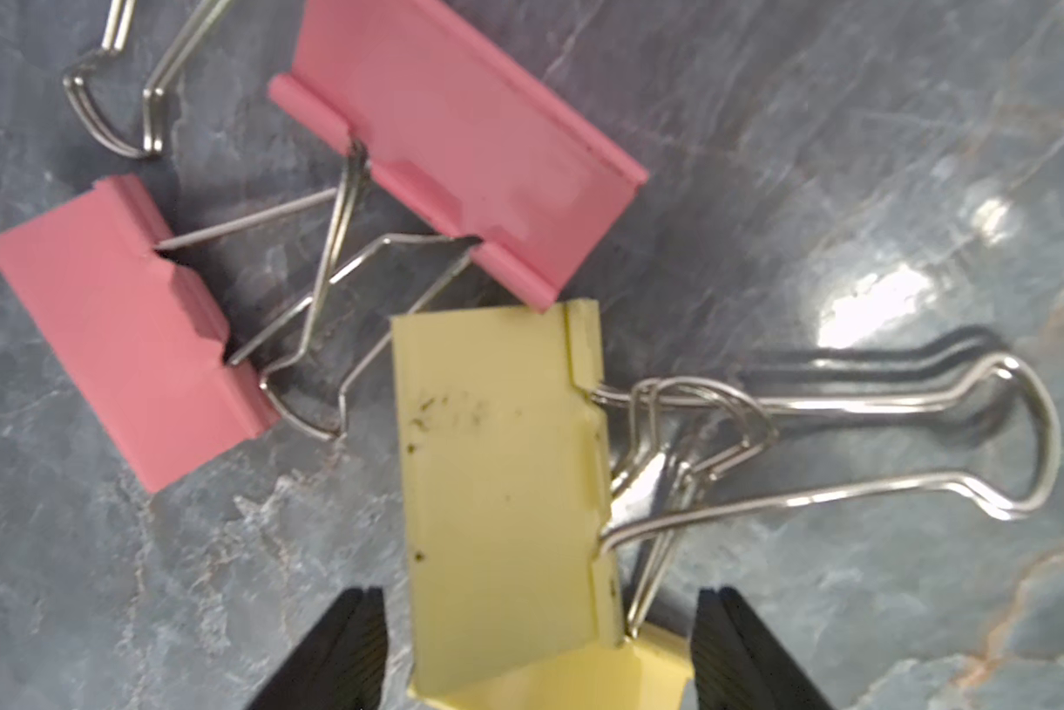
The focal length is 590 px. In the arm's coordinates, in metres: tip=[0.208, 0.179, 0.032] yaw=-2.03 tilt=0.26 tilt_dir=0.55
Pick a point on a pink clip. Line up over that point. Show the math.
Pink clip: at (125, 312)
Where the gripper would land: (536, 628)
Offset right in the image ~ -0.078 m
Offset up in the image ~ 0.041 m
Image right, in the arm's axes = (cos(yaw), sin(yaw)) = (cos(-2.03), sin(-2.03)) = (-0.443, -0.896)
Image up, in the arm's axes = (-sin(yaw), cos(yaw)) = (0.896, -0.443)
Move = offset right * image right + offset up * image up = -0.078 * (-0.443, -0.896) + 0.041 * (0.896, -0.443) = (0.071, 0.052) m
Goal = tip + move = (0.208, 0.179) + (0.071, 0.052) = (0.279, 0.231) m
Length of the move = sqrt(0.071**2 + 0.052**2) = 0.088 m
Lined up before moving (within 0.02 m)? 0.088 >= 0.02, so no
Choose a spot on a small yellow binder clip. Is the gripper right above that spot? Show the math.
Small yellow binder clip: at (584, 708)
Where the gripper would land: (536, 628)
Offset right in the image ~ 0.008 m
Offset up in the image ~ -0.025 m
Image right, in the arm's axes = (cos(yaw), sin(yaw)) = (cos(-2.03), sin(-2.03)) = (-0.443, -0.896)
Image up, in the arm's axes = (-sin(yaw), cos(yaw)) = (0.896, -0.443)
Move = offset right * image right + offset up * image up = 0.008 * (-0.443, -0.896) + (-0.025) * (0.896, -0.443) = (-0.026, 0.004) m
Goal = tip + move = (0.208, 0.179) + (-0.026, 0.004) = (0.182, 0.183) m
Length of the move = sqrt((-0.026)**2 + 0.004**2) = 0.026 m
Lined up (within 0.02 m)? 0.026 >= 0.02, so no
